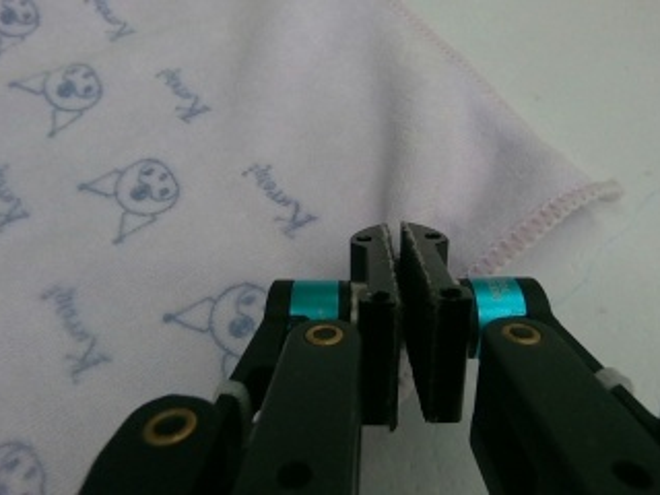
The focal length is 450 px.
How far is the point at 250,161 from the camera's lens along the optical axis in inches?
5.28

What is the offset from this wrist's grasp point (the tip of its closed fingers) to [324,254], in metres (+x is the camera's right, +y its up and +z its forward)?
(-0.015, 0.005, 0.002)

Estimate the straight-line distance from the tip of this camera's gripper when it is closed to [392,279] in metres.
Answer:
0.029

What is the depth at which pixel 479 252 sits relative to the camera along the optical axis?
0.097m

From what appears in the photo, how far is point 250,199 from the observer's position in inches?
5.04

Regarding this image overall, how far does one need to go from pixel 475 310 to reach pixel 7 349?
0.366 ft

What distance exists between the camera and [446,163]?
0.422 ft

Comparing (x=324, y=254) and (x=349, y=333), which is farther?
(x=324, y=254)

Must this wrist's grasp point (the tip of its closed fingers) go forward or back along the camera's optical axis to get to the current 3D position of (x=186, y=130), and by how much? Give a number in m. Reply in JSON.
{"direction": "forward", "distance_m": 0.030}

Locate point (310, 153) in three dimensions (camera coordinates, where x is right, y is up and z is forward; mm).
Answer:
(-6, 28, 134)

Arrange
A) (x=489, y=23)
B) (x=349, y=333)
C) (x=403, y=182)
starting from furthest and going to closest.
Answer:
(x=489, y=23) → (x=403, y=182) → (x=349, y=333)

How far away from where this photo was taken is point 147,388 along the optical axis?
10.6 centimetres

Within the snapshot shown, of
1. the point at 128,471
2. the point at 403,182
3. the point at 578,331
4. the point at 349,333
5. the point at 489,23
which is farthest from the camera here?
the point at 489,23

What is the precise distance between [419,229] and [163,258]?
6.9 centimetres

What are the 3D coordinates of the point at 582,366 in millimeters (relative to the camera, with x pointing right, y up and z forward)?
(35, -16, 60)

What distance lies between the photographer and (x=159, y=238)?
0.124 m

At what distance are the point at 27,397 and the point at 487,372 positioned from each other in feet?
0.341

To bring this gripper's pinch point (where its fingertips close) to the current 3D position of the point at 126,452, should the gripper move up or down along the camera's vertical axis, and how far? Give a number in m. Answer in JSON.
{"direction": "down", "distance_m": 0.018}

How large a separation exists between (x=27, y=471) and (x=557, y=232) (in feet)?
0.452

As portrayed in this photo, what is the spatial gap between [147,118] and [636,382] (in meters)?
0.154

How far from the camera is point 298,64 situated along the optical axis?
15.2 centimetres

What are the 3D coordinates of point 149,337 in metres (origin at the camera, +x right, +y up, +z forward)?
(-0.044, -0.022, 0.112)

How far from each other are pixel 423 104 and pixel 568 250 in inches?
2.44

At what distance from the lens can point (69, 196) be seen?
13.3cm

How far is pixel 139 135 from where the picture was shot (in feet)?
0.466

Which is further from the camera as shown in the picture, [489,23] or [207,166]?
[489,23]

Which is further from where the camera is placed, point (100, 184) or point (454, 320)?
point (100, 184)
